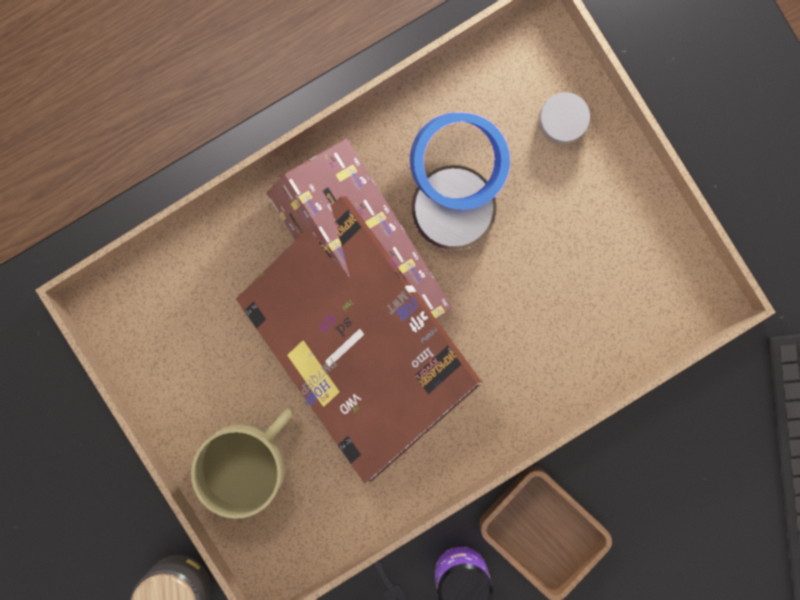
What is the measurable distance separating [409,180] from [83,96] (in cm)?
90.6

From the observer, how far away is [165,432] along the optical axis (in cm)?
202.6

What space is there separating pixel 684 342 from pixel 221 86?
997 mm

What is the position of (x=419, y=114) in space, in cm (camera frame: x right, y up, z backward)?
(2.0, 18.7, -202.5)

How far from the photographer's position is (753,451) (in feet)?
6.656

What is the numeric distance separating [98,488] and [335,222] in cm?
37.2

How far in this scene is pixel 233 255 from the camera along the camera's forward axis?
6.645 ft

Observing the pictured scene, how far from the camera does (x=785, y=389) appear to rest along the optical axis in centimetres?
201.2

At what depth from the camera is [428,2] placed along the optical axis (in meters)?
2.794

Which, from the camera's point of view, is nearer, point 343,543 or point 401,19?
point 343,543

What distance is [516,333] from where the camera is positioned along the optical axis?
6.646 feet

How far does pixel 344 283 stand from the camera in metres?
1.932

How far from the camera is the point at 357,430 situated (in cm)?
192.9

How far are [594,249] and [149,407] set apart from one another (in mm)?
477

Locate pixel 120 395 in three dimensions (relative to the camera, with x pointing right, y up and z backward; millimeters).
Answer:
(-281, -96, -2020)

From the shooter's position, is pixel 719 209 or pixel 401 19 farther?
pixel 401 19

